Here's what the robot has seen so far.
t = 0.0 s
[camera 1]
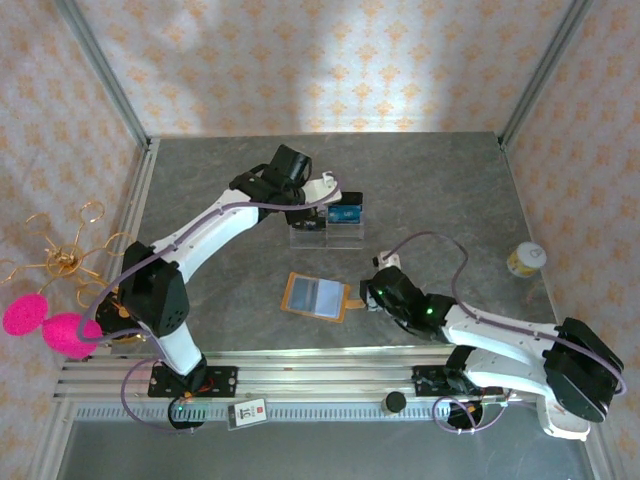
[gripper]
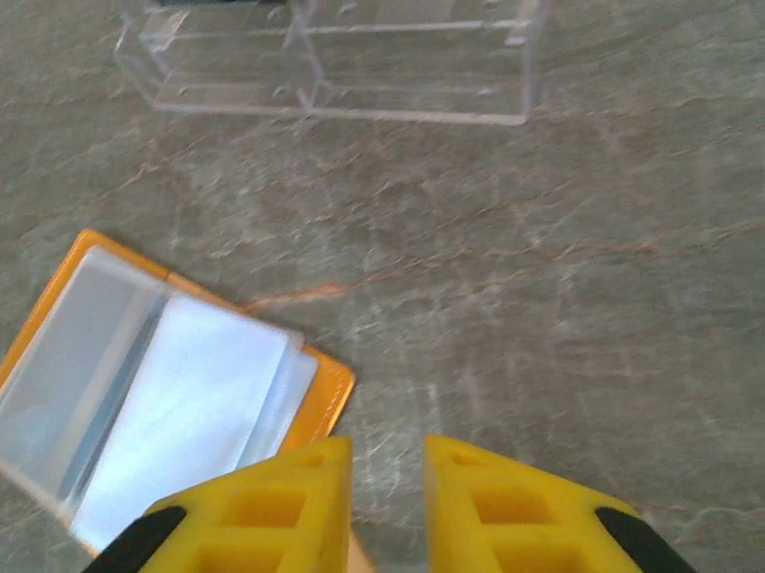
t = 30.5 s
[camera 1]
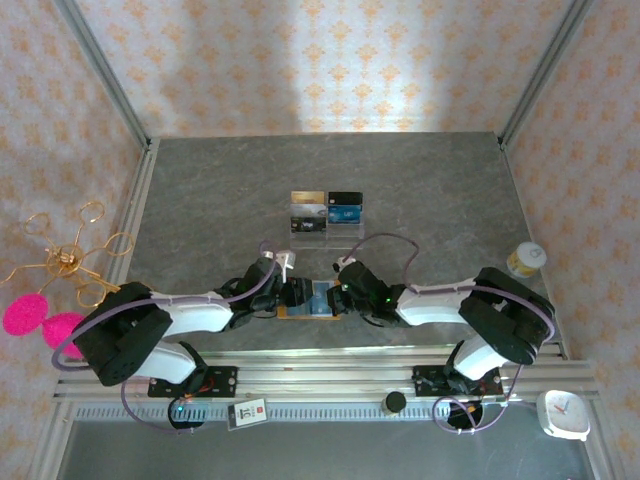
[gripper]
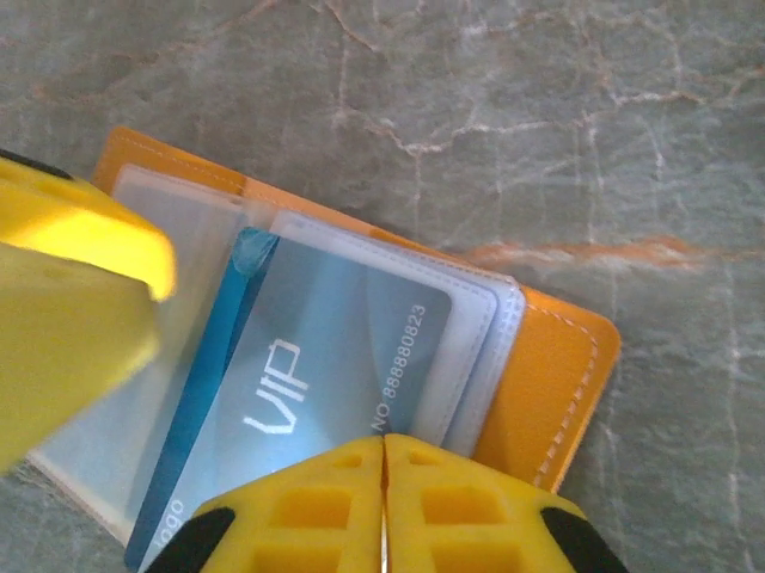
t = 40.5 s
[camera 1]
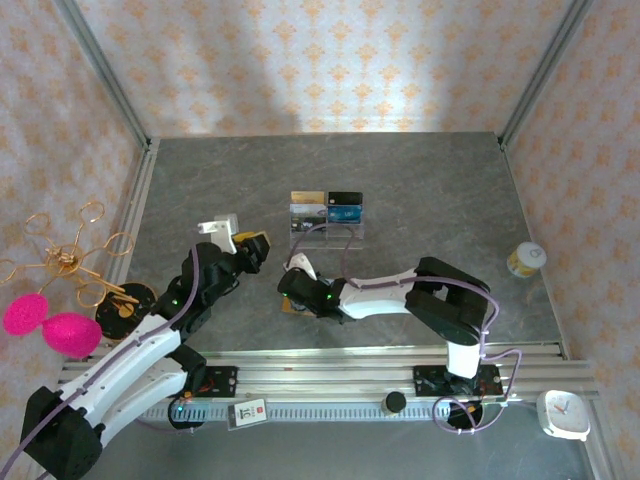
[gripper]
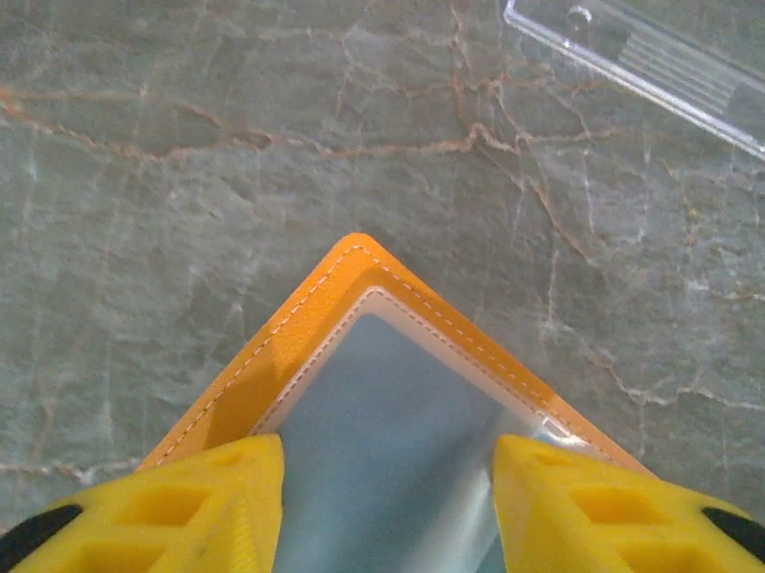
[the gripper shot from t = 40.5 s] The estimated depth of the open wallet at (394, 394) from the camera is 0.106 m.
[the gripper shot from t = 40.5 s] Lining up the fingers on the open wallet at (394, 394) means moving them 0.001 m right and 0.003 m up.
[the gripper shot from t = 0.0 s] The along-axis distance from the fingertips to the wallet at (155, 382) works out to 0.078 m.
